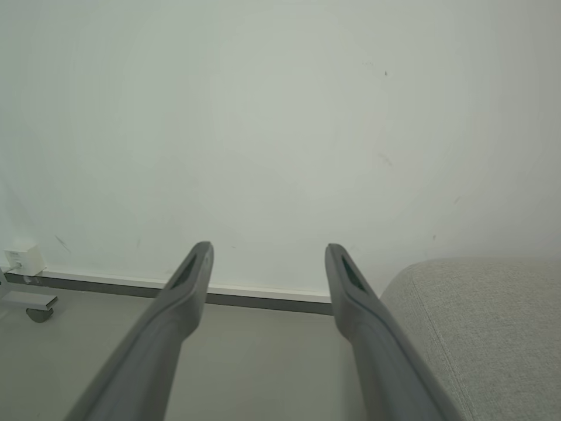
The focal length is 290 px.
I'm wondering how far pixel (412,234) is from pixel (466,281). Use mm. Roughly 308 mm
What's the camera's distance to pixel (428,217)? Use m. Roughly 0.635 m
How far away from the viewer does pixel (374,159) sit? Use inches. Roughly 23.9 in
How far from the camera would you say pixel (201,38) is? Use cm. Roughly 57.1 cm
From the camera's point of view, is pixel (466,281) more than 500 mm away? No
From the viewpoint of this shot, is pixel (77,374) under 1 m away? Yes
